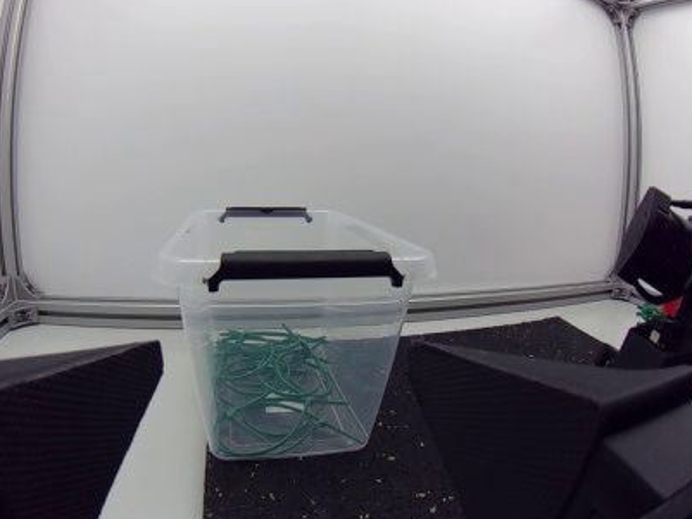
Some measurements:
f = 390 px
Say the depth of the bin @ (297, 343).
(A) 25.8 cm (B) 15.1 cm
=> A
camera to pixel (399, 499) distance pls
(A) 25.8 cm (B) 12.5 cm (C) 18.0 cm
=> A
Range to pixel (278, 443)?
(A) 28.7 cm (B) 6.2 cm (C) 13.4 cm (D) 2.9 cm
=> A
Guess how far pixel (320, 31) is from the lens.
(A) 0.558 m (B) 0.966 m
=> A
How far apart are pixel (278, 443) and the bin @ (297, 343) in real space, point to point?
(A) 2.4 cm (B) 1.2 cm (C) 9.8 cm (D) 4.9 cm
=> C
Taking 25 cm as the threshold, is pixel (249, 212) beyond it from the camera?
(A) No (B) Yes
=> B
